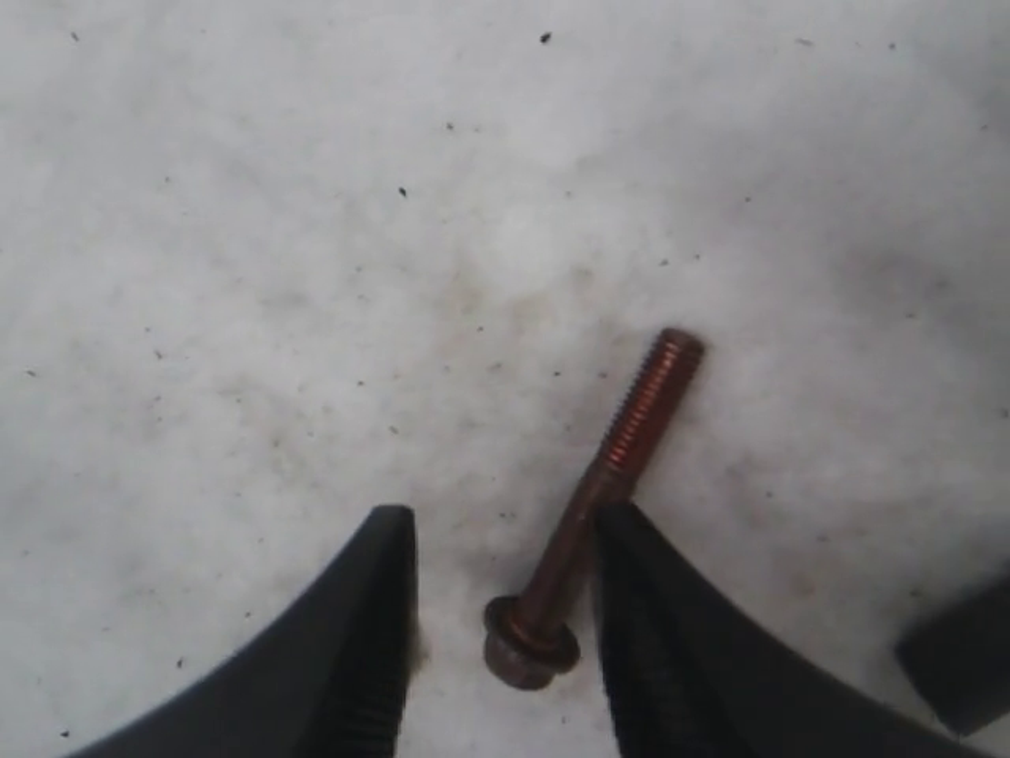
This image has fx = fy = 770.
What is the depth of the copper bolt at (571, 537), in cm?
14.9
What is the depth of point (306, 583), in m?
0.168
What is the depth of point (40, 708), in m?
0.187
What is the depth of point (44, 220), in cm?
15.7
